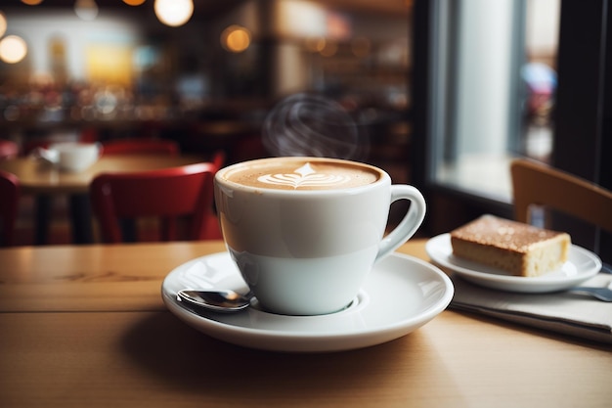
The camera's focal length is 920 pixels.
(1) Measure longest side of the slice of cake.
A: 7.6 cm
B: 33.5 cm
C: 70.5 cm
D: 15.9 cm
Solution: A
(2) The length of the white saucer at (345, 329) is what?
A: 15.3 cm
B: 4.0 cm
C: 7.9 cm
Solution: A
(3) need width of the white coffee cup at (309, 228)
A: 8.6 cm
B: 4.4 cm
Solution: A
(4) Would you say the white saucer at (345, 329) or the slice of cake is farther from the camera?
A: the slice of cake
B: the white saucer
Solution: A
